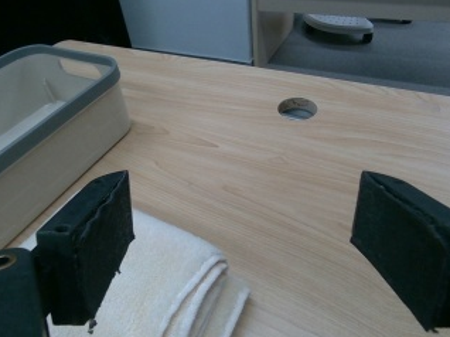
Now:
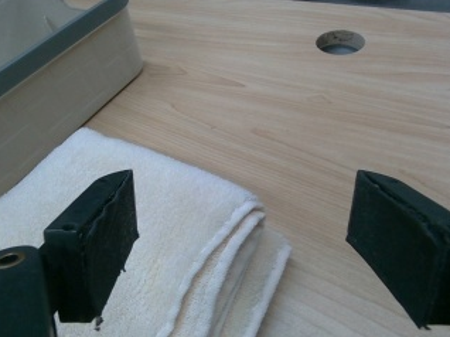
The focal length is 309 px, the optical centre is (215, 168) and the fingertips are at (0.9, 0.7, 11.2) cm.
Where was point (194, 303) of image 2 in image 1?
out of view
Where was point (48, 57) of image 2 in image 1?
[53, 128]
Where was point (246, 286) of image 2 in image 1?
[213, 323]
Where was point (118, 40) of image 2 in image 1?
[110, 107]
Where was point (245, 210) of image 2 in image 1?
[211, 263]
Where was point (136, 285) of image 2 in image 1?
[126, 324]
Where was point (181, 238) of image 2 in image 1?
[162, 286]
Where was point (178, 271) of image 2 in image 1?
[159, 312]
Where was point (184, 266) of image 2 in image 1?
[164, 308]
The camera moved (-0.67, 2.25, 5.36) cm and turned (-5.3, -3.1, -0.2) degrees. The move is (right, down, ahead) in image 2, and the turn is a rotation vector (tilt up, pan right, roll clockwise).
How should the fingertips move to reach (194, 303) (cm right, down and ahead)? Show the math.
Same point in image 1: out of view, so can't triangulate
Depth ≈ 13.9 cm
Right of the camera = (x - centre x) × depth / focal length = (194 - 215) × 13.9 / 309 = -0.9 cm
Down from the camera = (y - centre y) × depth / focal length = (303 - 168) × 13.9 / 309 = 6.1 cm
Offset = (right, down, depth) - fingertips = (-0.9, 6.1, 13.9) - (0.9, 0.7, 11.2) = (-1.8, 5.4, 2.7) cm
Is that point where the fingertips would close? no
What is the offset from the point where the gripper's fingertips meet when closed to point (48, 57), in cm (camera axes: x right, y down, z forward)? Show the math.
Same point in image 1: (53, 128)
Lens distortion: small
Without the rotation = (53, 128) rotated by (5.3, 3.1, 0.2) degrees = (72, 99)
Shift in y = 99 - 57 = 42 px
Pixels from centre = 99 - 168 = -69 px
Depth = (focal length × move down - pixels from centre × move ahead) / shift = (309 × 2.25 - (-69) × 5.36) / 42 = (695.25 - (-369.84)) / 42 = 1065.09 / 42 = 25.4 cm
Right of the camera ≈ -13.9 cm
Down from the camera ≈ -9.2 cm
Offset = (right, down, depth) - fingertips = (-13.9, -9.2, 25.4) - (0.9, 0.7, 11.2) = (-14.8, -9.9, 14.2) cm
Is that point where the fingertips would close? no
